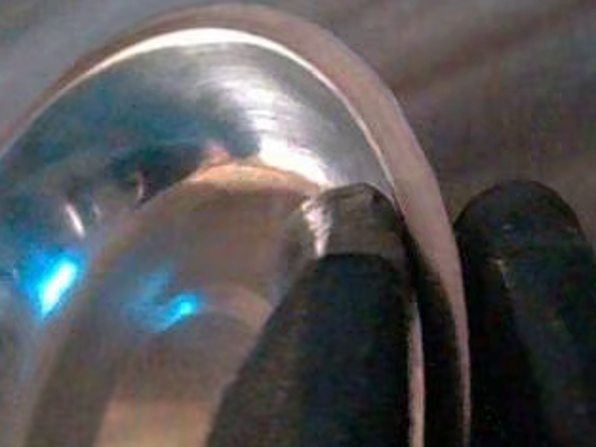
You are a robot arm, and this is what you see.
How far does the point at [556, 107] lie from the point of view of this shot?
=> Estimated at 11.2 cm.
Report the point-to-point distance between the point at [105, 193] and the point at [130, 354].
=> The distance is about 3.7 cm.
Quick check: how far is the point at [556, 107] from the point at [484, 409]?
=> Best guess: 5.5 cm.
